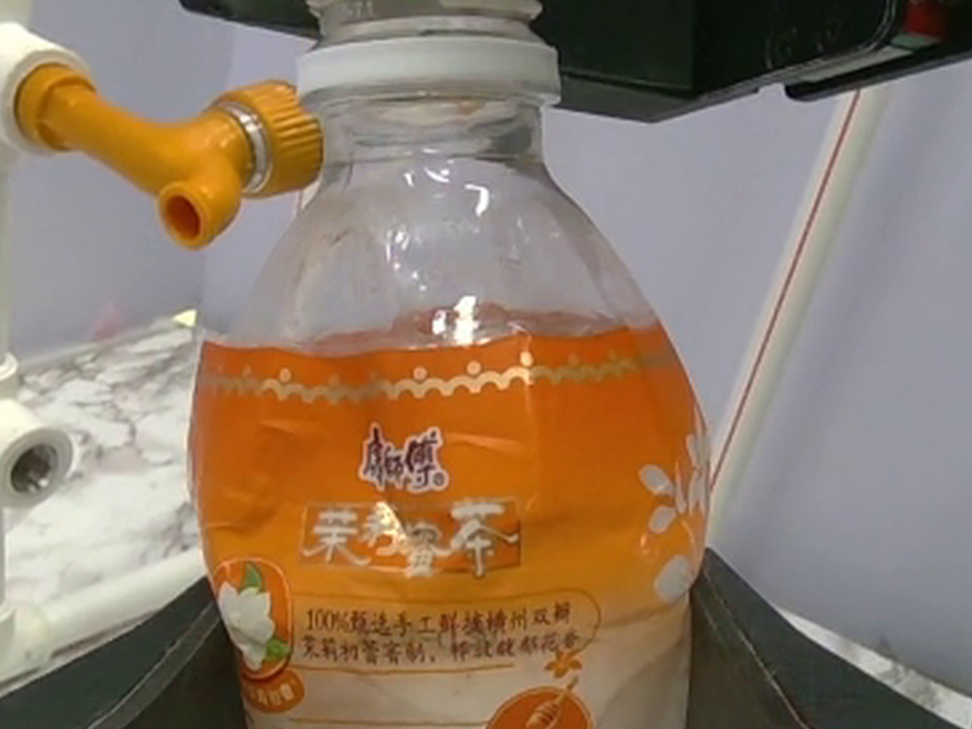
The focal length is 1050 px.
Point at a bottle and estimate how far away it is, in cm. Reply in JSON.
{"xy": [449, 452], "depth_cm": 10.3}
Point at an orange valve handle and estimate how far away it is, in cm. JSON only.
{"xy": [255, 145], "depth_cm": 34.8}
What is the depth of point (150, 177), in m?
0.33
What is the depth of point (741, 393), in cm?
62.3
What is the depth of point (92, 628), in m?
0.55
